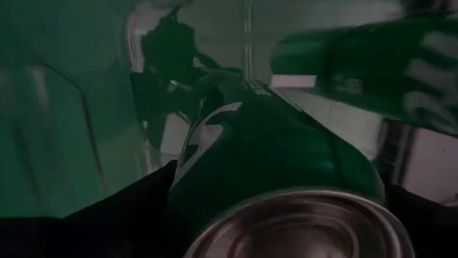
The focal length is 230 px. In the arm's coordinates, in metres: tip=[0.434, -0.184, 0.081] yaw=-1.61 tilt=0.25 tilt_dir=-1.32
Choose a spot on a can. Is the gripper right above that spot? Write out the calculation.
Can: at (342, 223)
Going straight down, the gripper lands at: (220, 124)
Gap right in the picture ≈ 0.017 m
Gap up in the picture ≈ -0.001 m
Picture right, in the arm's axes = (cos(yaw), sin(yaw)) = (cos(-1.61), sin(-1.61)) = (-0.039, -0.999)
Picture up, in the arm's axes = (-sin(yaw), cos(yaw)) = (0.999, -0.039)
Move = gap right × picture right + gap up × picture up = 0.017 × (-0.039, -0.999) + (-0.001) × (0.999, -0.039) = (-0.002, -0.017) m
Target = tip + move = (0.434, -0.184) + (-0.002, -0.017) = (0.432, -0.201) m
Distance to move = √((-0.002)² + (-0.017)²) = 0.017 m
Lined up (within 0.02 m)? 0.017 < 0.02, so yes
